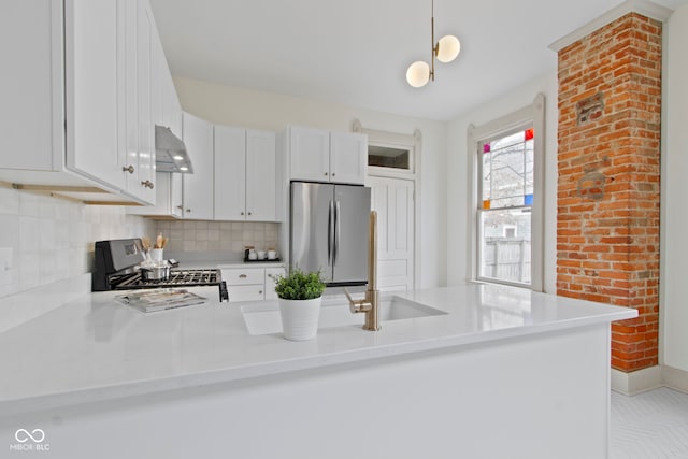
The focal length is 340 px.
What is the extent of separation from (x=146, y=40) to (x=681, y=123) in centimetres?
362

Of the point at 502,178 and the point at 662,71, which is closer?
the point at 662,71

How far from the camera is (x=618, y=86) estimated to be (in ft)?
8.45

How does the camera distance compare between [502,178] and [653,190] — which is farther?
[502,178]

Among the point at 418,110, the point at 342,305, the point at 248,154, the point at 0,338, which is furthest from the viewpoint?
the point at 418,110

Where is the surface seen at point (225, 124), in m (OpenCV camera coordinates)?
(-1.32, -1.17, 3.74)

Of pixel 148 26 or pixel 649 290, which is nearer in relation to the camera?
pixel 148 26

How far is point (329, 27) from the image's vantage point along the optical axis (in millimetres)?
2744

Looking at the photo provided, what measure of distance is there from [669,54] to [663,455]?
2822mm

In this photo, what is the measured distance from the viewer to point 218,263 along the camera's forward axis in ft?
11.3

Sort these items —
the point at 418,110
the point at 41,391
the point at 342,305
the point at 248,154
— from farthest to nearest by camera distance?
the point at 418,110
the point at 248,154
the point at 342,305
the point at 41,391

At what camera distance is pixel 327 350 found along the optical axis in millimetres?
851

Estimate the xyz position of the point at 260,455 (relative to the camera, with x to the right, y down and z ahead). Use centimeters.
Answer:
(-20, 55, 82)

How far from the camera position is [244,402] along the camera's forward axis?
799mm

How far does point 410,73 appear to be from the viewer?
2020mm

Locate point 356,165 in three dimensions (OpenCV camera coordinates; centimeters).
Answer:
(14, -73, 380)

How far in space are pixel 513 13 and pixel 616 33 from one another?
2.69ft

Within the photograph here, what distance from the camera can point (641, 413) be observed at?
229cm

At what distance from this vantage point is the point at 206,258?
368 cm

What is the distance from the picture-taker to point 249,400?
0.80m

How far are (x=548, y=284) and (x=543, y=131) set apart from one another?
1.55 meters

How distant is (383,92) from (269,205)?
186 centimetres

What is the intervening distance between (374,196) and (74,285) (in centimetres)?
335
